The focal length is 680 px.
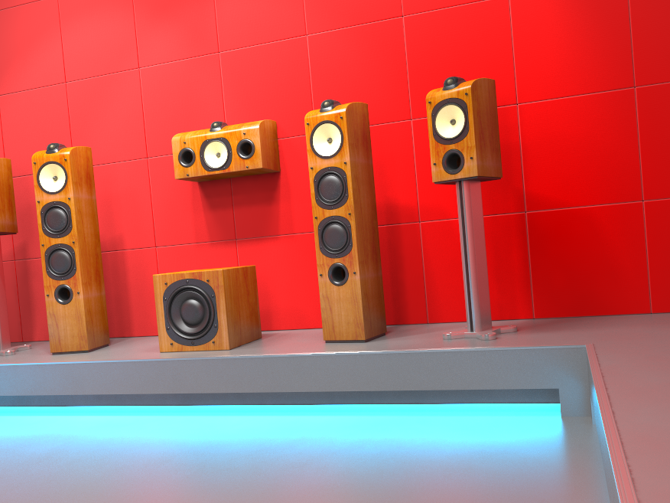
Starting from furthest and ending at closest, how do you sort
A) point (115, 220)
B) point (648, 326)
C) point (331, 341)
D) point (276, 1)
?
point (115, 220)
point (276, 1)
point (331, 341)
point (648, 326)

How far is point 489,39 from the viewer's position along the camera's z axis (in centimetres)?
320

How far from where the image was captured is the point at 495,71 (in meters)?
3.19

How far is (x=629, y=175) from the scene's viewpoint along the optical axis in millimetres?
3026

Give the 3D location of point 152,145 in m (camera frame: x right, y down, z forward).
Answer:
(-1.02, -0.59, 3.78)

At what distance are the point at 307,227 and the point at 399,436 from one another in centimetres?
147

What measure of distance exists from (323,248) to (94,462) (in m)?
1.25

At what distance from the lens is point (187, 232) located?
3.73 meters

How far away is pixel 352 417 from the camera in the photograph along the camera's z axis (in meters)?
2.62

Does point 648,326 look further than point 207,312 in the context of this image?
No

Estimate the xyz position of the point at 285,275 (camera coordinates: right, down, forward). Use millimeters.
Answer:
(-259, 129, 3558)

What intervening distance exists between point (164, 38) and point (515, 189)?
6.76 ft

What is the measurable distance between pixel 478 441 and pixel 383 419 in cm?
47

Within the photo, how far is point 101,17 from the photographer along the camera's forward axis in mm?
3859

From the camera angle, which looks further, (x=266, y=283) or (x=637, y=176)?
(x=266, y=283)

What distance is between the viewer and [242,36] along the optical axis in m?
3.59

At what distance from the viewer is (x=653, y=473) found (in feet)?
3.64

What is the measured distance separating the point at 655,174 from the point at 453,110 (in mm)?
996

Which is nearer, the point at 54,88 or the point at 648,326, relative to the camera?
the point at 648,326

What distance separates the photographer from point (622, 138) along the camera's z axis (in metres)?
3.03

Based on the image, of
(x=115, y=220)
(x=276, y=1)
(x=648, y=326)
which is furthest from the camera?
(x=115, y=220)

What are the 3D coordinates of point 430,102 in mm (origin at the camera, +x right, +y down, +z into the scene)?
(385, -603, 2763)

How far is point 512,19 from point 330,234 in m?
1.33
